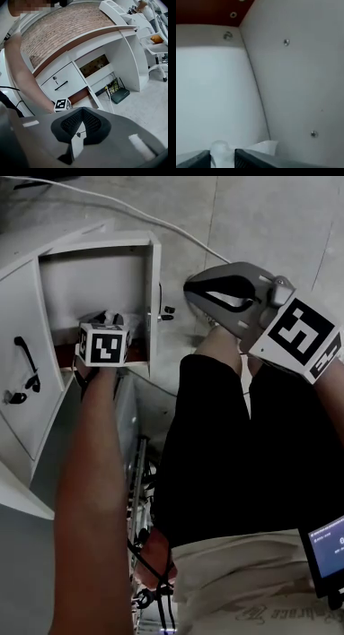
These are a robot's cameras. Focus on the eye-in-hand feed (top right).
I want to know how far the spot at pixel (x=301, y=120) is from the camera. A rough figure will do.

That's 12 centimetres.

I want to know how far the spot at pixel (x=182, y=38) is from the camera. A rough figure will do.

That's 12 centimetres.

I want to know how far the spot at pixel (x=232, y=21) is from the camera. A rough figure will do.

That's 16 centimetres.

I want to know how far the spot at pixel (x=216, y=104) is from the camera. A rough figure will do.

That's 11 centimetres.

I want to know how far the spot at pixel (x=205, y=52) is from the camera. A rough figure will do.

That's 13 centimetres.

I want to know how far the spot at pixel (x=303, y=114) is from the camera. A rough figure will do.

That's 12 centimetres.

